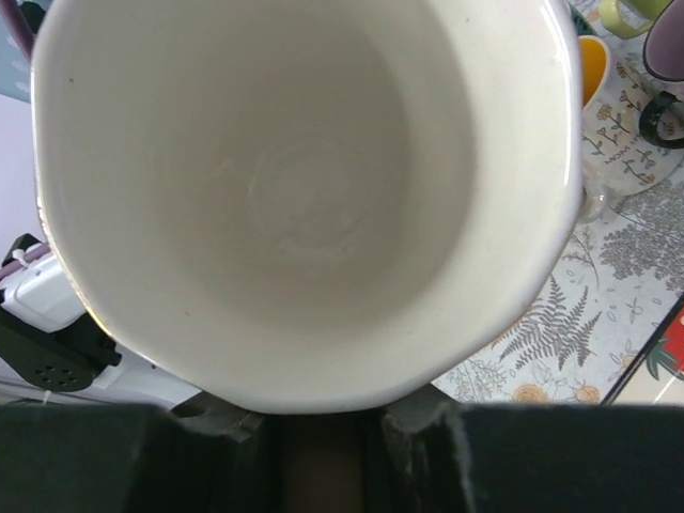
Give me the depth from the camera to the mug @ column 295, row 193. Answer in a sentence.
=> The range from the camera to the mug @ column 295, row 193 is 0.134 m.
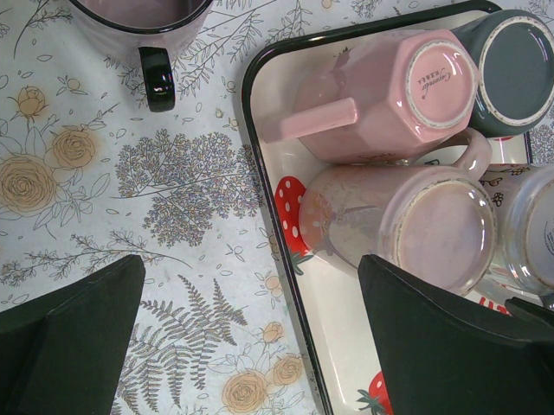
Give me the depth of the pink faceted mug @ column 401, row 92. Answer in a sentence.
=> The range from the camera to the pink faceted mug @ column 401, row 92 is 0.201 m.
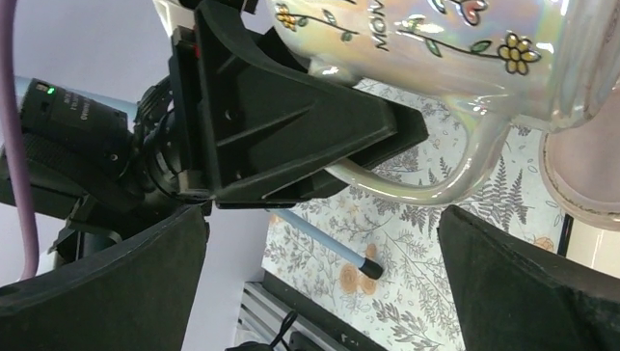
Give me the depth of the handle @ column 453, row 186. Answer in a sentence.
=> The range from the camera to the handle @ column 453, row 186 is 0.140 m.
